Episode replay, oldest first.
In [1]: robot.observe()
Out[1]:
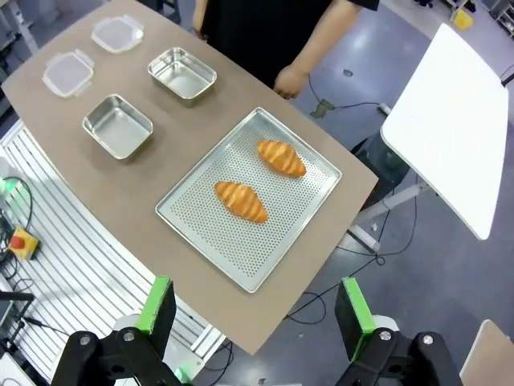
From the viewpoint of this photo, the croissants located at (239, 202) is 26.3 inches away.
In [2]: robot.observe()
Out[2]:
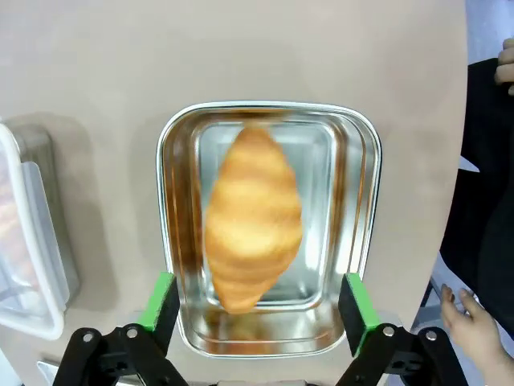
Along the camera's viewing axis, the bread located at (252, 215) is 6.7 inches out.
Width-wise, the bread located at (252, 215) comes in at 2.4 inches.
